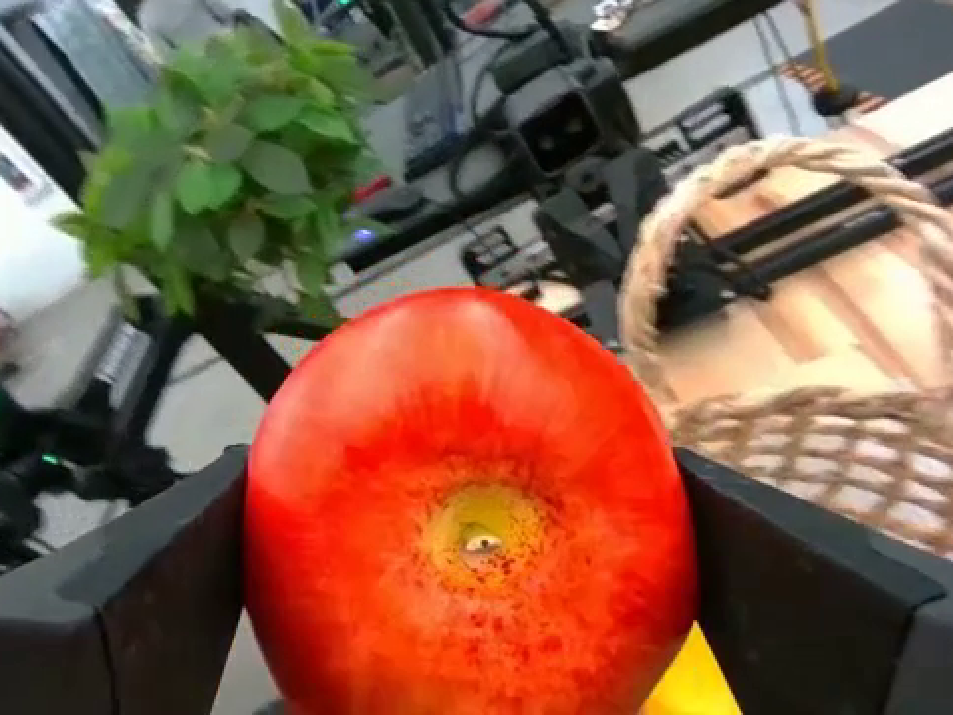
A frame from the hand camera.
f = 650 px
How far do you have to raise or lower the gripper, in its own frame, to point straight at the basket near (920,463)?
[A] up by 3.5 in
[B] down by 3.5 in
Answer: [B]
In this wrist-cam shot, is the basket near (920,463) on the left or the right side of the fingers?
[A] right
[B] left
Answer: [A]
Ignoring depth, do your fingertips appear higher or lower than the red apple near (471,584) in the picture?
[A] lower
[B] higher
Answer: [B]
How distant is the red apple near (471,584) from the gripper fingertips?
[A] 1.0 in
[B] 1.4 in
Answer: [A]
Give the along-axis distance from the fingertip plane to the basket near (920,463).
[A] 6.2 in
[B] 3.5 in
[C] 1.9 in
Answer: [A]
